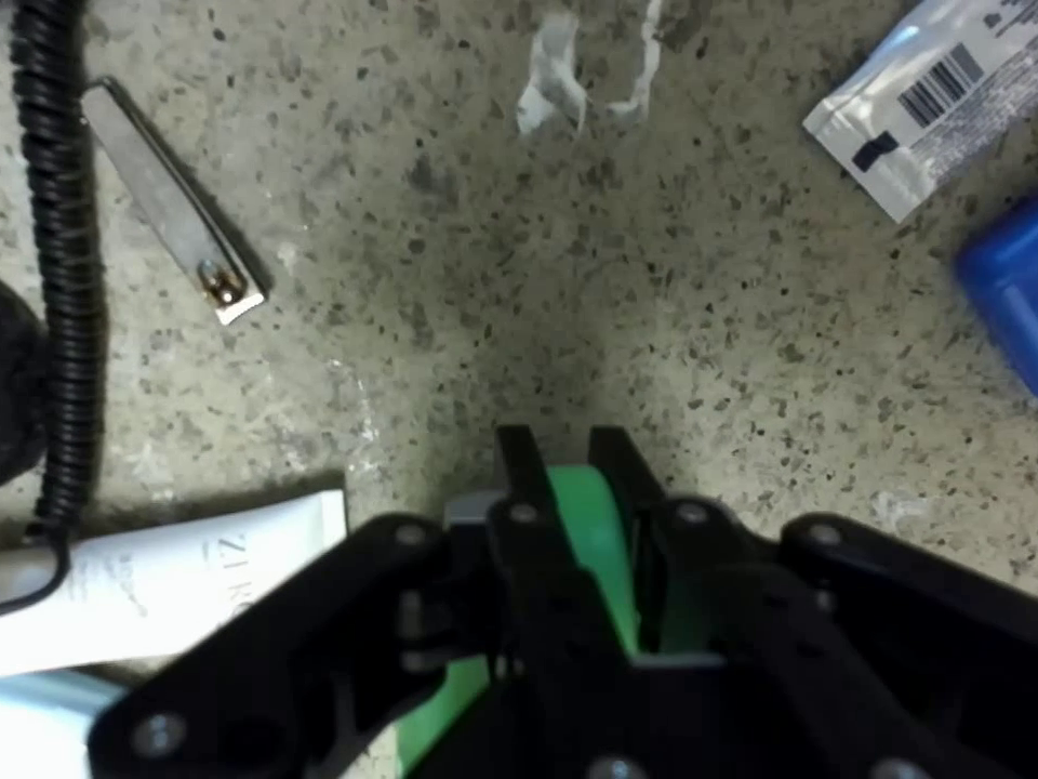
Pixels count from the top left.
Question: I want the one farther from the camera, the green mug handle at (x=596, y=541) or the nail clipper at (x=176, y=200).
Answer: The nail clipper.

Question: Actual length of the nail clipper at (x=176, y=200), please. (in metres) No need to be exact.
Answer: 0.06 metres.

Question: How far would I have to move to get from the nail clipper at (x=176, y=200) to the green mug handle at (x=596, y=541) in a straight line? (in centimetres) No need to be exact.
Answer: 12 centimetres.

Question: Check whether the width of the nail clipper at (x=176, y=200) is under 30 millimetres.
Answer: Yep.

